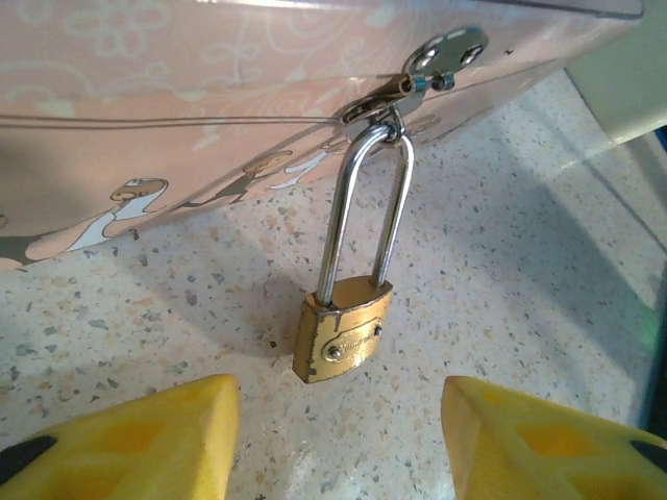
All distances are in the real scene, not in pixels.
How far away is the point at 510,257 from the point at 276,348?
0.447ft

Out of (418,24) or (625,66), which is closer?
(418,24)

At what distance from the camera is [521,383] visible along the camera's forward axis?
0.180 m

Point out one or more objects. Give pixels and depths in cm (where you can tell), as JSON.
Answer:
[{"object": "padlock", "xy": [343, 335], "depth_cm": 11.2}, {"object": "pink box", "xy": [189, 63]}, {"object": "speckled table", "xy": [521, 271], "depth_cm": 20.6}]

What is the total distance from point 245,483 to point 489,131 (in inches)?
8.30

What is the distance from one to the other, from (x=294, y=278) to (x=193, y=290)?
3.3 centimetres

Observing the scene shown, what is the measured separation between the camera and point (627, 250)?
0.287 m

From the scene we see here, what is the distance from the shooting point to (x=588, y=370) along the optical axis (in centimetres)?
21.3

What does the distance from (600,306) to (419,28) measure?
23.8 centimetres

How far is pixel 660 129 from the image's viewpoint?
0.420 metres

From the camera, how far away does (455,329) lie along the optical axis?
0.167 m

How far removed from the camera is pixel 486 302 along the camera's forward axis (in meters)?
0.183

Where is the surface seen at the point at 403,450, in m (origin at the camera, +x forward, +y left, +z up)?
(0.136, -0.024, -0.068)

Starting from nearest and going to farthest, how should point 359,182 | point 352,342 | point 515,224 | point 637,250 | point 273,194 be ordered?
point 352,342 < point 273,194 < point 359,182 < point 515,224 < point 637,250

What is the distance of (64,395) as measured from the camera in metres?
0.091

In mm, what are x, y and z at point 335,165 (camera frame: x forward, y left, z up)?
(139, -1, 29)

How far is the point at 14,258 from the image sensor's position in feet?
0.287

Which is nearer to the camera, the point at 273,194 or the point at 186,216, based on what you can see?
the point at 186,216
